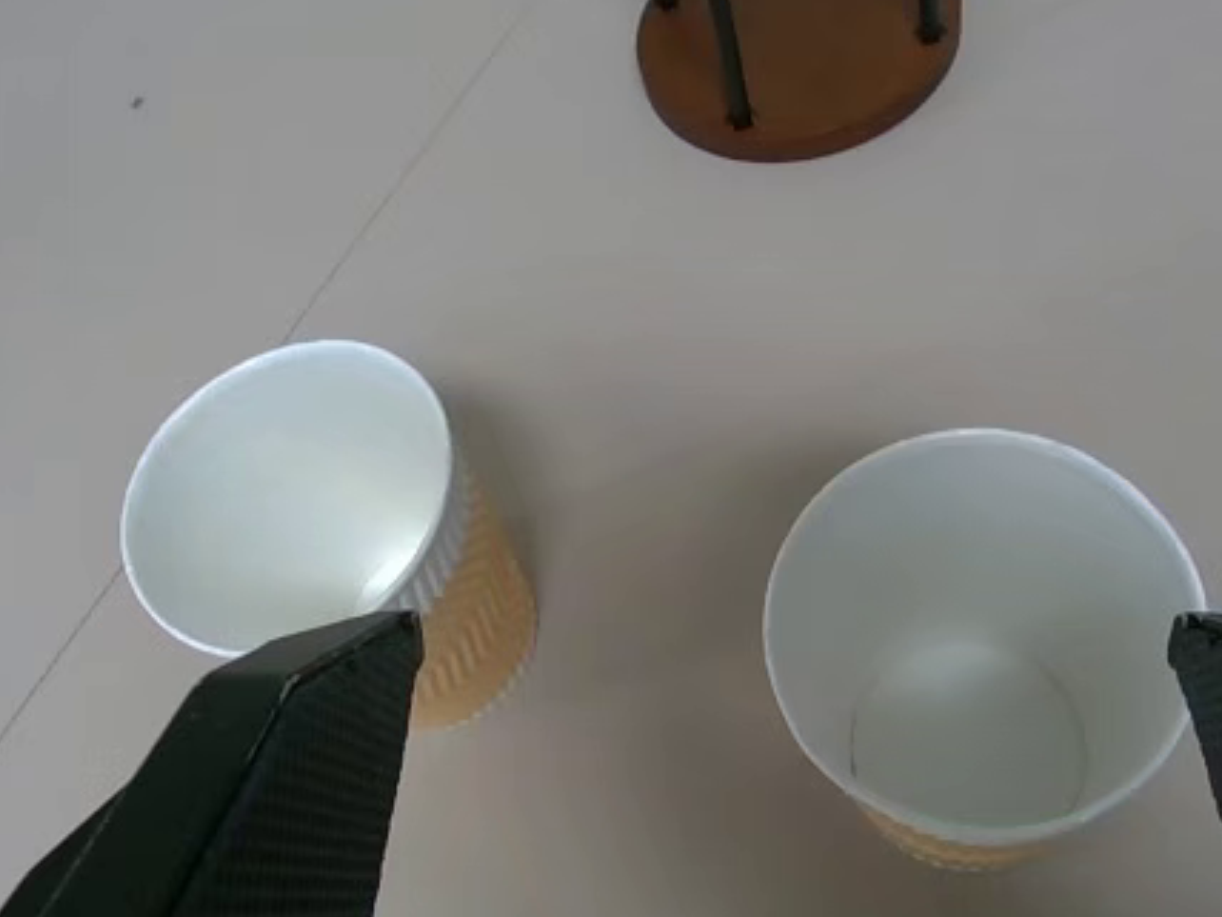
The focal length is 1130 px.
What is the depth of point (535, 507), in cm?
31.7
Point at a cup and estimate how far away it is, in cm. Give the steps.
Location: (304, 495)
Endpoints: (146, 449), (527, 581)
Apparent size = sqrt((527 - 146)^2 + (581 - 449)^2) = 403 px
True size ≈ 9.3 cm
Depth = focal length * true size / apparent size = 1130 * 9.3 / 403 = 26.1 cm
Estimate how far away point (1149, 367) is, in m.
0.291
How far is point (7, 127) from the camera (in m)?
0.447
